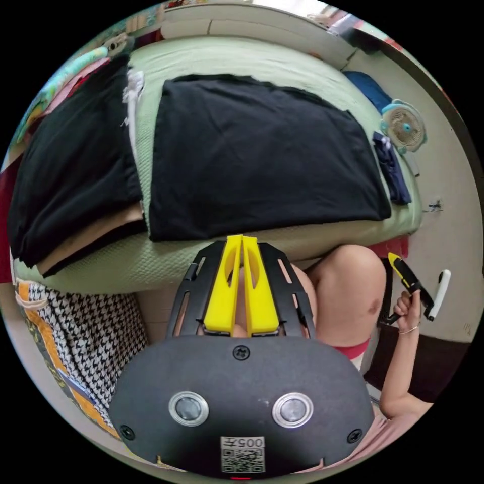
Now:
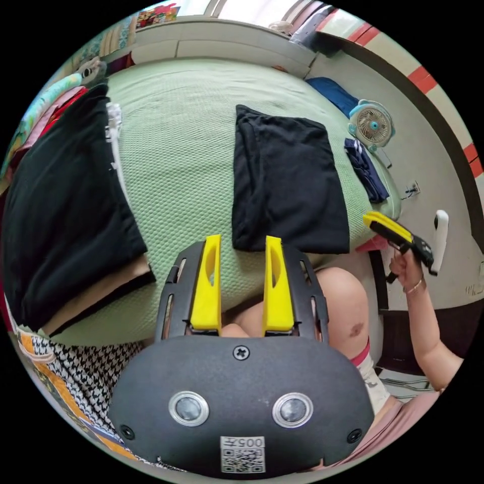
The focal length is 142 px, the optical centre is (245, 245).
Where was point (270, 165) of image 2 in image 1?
[286, 137]
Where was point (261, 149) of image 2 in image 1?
[280, 121]
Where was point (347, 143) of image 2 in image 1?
[375, 136]
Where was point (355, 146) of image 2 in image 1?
[383, 140]
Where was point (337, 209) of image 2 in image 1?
[354, 196]
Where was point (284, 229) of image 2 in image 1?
[290, 201]
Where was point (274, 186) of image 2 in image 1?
[286, 157]
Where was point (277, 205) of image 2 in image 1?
[287, 176]
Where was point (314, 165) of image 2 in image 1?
[336, 147]
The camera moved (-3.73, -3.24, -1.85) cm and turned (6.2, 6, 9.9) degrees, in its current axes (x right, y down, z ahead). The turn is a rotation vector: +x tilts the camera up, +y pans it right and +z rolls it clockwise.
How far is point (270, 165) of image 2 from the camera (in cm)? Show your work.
Same point in image 1: (286, 137)
Lens distortion: too large to triangulate
Depth: about 31.8 cm
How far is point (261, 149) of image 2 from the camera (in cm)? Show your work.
Same point in image 1: (280, 121)
Lens distortion: too large to triangulate
Depth: about 31.9 cm
